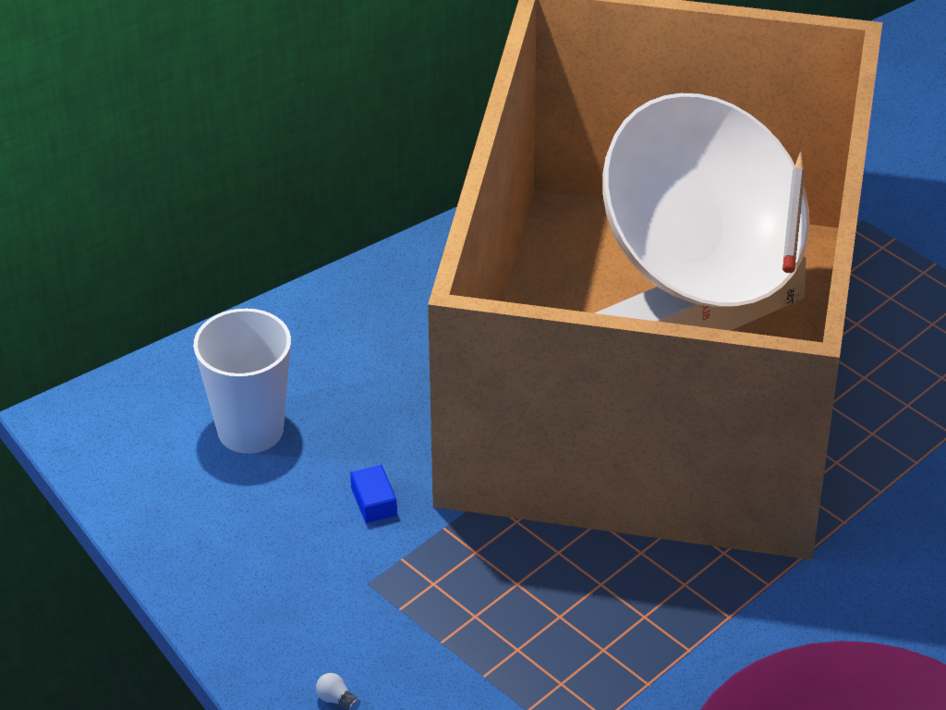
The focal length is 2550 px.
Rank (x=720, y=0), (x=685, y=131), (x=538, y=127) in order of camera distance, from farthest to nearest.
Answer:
(x=720, y=0) > (x=538, y=127) > (x=685, y=131)

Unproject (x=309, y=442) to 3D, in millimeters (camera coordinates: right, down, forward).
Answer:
(-133, 71, 2068)

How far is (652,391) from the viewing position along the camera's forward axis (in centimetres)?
188.1

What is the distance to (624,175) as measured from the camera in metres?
2.050

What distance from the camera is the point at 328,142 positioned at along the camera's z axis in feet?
7.640

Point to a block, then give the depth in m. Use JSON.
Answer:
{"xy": [373, 494], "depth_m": 1.999}

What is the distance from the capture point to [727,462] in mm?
1918

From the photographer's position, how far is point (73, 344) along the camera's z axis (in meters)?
2.293

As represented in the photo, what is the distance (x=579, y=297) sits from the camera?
2.184 meters

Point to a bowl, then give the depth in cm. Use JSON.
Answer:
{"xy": [702, 200], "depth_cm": 208.2}

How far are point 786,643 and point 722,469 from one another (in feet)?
0.457

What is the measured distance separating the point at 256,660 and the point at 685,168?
0.538 metres

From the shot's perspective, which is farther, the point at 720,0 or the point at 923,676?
the point at 720,0

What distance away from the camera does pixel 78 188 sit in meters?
2.184

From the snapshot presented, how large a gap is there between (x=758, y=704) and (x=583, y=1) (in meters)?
0.623

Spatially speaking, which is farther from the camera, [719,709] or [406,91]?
[406,91]

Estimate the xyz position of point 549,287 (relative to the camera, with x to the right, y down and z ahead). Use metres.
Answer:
(0.066, -0.058, 2.193)

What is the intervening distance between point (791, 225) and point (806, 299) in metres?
0.161

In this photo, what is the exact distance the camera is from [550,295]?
2.186 meters
